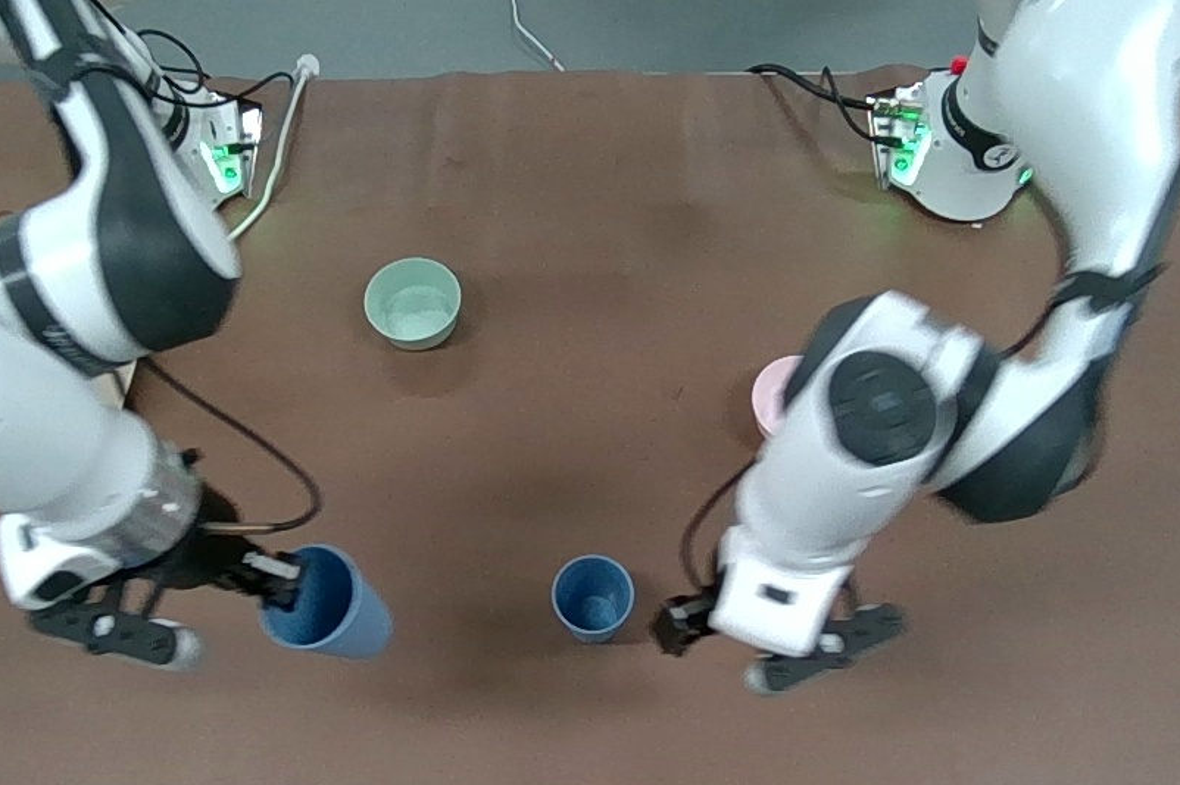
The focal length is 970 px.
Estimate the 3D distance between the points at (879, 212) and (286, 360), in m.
0.800
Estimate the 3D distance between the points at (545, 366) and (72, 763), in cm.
70.5
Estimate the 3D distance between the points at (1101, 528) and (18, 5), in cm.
113.8
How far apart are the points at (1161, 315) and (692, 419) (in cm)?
61.5
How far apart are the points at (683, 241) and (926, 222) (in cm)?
32.3
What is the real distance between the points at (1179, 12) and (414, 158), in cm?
98.2
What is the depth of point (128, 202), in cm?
50.4
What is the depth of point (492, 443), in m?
1.182
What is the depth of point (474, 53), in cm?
245.3
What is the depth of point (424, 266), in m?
1.235
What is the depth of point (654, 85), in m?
1.359
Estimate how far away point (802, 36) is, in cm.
246.6
